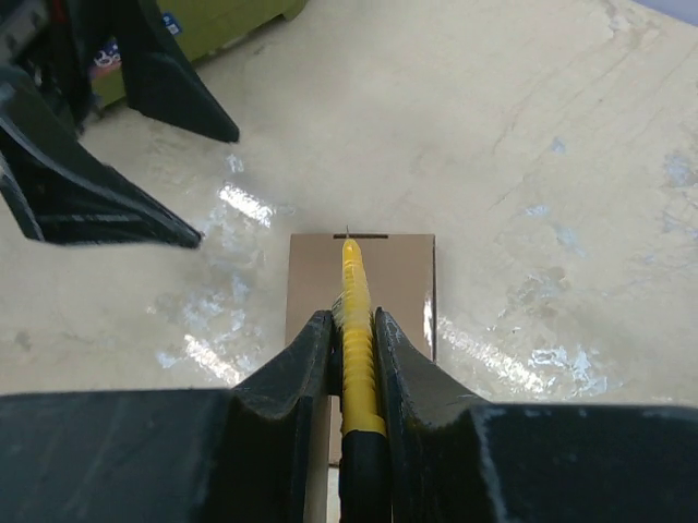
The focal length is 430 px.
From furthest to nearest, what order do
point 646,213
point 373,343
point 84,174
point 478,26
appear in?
point 478,26
point 646,213
point 84,174
point 373,343

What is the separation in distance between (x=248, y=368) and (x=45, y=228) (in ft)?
0.768

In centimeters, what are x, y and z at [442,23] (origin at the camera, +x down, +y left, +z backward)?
(-26.4, -9.1, -45.8)

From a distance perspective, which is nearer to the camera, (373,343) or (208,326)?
(373,343)

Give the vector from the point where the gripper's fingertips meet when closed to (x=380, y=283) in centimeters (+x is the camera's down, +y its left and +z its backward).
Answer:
(-0.4, -2.1, -22.9)

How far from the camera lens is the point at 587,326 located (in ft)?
1.263

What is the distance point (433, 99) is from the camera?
0.442m

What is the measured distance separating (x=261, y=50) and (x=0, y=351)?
1.399ft

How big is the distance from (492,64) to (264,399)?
0.462m

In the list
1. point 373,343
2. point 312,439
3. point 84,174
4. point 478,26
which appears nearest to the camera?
point 312,439

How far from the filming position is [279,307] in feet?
1.378

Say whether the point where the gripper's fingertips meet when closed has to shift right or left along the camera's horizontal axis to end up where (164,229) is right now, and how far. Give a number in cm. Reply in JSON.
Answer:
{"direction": "left", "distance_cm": 10.5}

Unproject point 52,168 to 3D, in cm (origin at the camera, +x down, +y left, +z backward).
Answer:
(-4.4, 13.3, -18.5)

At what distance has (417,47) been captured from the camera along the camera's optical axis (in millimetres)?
456

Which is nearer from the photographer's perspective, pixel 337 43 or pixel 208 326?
pixel 208 326

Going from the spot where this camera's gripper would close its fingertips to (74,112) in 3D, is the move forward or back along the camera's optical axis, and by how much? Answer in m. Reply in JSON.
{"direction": "forward", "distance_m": 0.085}

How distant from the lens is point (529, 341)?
1.274 ft

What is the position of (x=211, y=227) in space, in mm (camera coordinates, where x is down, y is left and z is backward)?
(-43, 152, -444)

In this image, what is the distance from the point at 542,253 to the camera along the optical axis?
0.401 metres

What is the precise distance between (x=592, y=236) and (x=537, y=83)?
167 millimetres

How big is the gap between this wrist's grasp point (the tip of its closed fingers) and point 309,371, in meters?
0.059

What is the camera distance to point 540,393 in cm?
37.9

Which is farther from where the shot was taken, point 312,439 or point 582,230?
point 582,230

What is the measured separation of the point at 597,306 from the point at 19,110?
1.395 ft

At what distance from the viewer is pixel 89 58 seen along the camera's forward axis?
22.3cm

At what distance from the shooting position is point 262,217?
1.442ft

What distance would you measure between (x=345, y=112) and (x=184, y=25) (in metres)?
0.174
